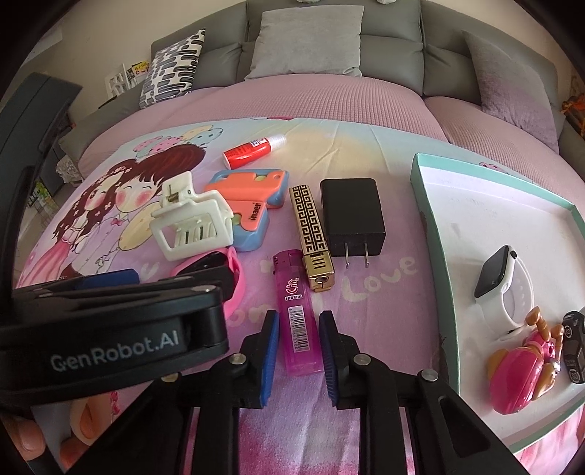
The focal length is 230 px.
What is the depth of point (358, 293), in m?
0.13
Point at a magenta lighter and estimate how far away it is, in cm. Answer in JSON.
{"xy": [299, 337], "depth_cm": 11.2}
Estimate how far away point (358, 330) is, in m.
0.12
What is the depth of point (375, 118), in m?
0.32
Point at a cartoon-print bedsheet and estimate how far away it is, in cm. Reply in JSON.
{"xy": [382, 304], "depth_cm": 12.7}
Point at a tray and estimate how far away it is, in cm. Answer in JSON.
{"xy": [476, 210], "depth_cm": 15.7}
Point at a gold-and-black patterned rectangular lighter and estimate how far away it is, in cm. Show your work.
Location: (317, 261)
Edge pixels: (300, 241), (323, 234)
Span in the image = sqrt((323 - 300)^2 + (241 - 234)^2) = 24 px
True span: about 1.5 cm
Depth = focal length * true span / span in the image = 230 * 1.5 / 24 = 14.4 cm
